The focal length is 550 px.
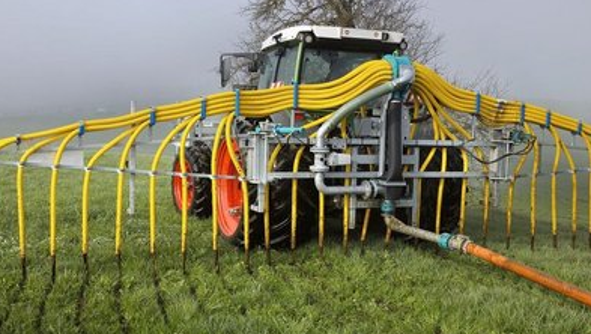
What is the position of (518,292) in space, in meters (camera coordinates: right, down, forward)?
(1.80, 1.02, 4.56)

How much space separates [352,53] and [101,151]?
10.6 feet

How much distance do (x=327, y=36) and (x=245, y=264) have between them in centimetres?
274

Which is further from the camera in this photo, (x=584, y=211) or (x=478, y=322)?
(x=584, y=211)

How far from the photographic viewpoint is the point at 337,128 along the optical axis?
612cm

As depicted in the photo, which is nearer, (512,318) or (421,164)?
(512,318)

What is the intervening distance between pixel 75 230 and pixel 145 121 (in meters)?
2.34

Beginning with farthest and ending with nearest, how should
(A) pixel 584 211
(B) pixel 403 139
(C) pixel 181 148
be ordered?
1. (A) pixel 584 211
2. (B) pixel 403 139
3. (C) pixel 181 148

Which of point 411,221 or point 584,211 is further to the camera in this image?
point 584,211

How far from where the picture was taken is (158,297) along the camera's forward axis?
422cm

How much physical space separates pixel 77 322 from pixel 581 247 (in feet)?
20.5

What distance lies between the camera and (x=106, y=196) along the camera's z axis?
9.94m

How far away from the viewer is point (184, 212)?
501 cm

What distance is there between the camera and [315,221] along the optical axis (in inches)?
255

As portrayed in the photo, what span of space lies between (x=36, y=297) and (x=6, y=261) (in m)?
1.11

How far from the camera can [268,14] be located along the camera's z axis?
1517 centimetres

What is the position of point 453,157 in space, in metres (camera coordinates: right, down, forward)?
(1.85, -0.12, 6.55)

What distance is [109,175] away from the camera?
48.7 feet

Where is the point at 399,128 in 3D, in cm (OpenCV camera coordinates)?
(101, -38, 544)

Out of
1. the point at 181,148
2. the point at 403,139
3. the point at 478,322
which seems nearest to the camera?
the point at 478,322

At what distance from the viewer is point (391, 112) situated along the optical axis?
5428 millimetres

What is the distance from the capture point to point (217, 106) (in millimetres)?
5232

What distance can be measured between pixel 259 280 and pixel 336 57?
2.98 m
